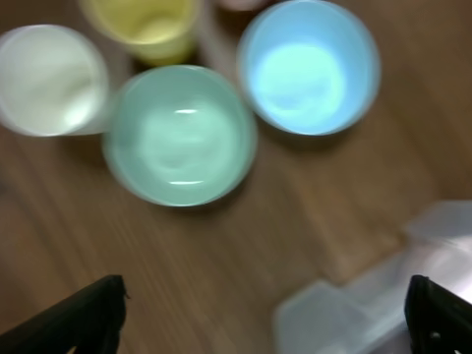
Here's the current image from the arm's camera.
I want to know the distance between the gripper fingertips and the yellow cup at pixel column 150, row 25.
roughly 30.6 cm
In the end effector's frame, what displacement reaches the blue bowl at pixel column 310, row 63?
It needs 4.2 cm to the right, 3.3 cm up and 27.6 cm forward.
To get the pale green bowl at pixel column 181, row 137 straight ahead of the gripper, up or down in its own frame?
For pointing at the pale green bowl at pixel column 181, row 137, the required vertical shift in gripper coordinates is down.
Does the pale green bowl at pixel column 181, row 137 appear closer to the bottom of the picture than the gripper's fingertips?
No.
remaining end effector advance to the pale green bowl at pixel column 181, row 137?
Around 23.0 cm to go.
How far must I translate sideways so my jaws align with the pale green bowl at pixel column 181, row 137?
Maybe 8.6 cm to the left.
